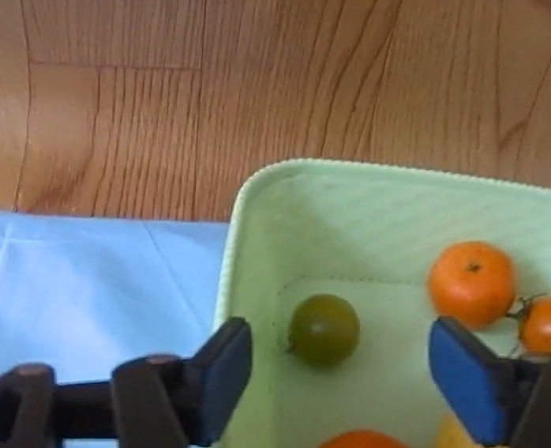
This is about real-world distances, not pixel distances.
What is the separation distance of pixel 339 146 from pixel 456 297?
11.3 cm

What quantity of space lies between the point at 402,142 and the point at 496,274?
0.349 ft

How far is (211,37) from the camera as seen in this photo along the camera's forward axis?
0.866 ft

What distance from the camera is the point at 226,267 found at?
0.614 ft

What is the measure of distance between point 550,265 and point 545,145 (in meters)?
0.095

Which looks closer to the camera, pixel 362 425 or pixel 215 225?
pixel 362 425

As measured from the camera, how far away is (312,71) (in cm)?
27.9

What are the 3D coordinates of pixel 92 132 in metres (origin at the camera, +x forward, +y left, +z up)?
(0.286, 0.093, 0.045)

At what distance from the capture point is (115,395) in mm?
91

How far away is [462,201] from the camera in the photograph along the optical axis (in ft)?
0.798

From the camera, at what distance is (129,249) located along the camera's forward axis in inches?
10.11

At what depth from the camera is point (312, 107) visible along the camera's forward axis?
0.961 ft

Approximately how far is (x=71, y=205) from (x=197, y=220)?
63 millimetres

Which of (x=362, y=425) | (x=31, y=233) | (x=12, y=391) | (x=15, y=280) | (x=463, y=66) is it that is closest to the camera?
(x=12, y=391)

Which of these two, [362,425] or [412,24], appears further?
[412,24]

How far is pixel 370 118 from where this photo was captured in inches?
11.75

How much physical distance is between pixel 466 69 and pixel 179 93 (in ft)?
0.475

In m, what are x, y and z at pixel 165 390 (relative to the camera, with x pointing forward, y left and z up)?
(0.095, 0.019, -0.028)

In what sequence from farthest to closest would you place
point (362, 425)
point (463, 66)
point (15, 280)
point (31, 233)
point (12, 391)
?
point (463, 66)
point (31, 233)
point (15, 280)
point (362, 425)
point (12, 391)

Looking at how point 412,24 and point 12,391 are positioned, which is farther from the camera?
point 412,24

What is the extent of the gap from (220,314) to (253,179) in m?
0.066

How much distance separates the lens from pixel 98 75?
0.277m

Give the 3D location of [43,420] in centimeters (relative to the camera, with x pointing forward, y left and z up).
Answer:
(8.2, 3.6, -3.0)
